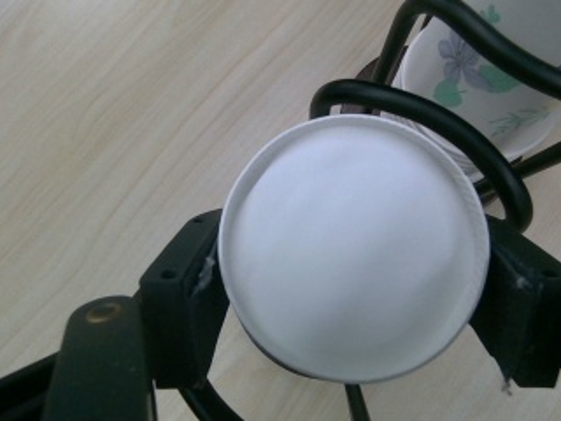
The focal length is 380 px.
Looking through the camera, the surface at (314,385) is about 20.3 cm away.
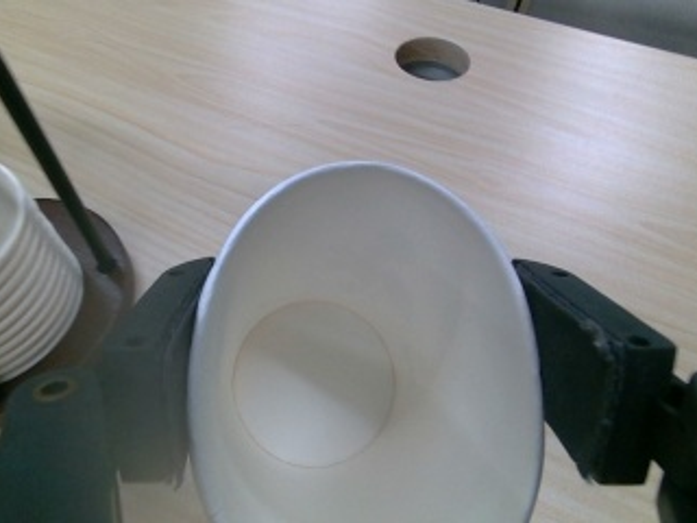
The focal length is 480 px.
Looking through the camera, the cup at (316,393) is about 12.9 cm away.
